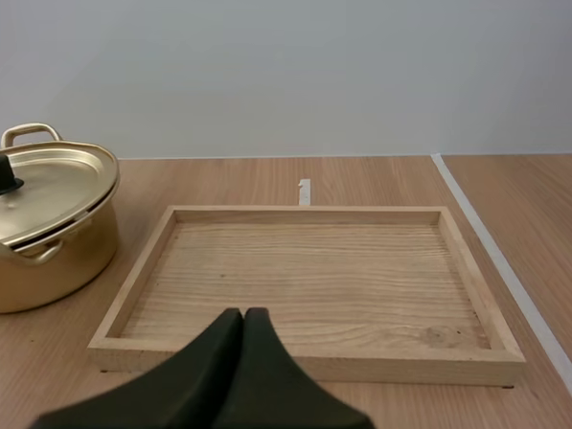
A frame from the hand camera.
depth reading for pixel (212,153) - 48.6 centimeters
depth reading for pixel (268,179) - 43.7 centimeters
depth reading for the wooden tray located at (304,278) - 29.0 centimeters
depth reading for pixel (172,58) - 42.0 centimeters
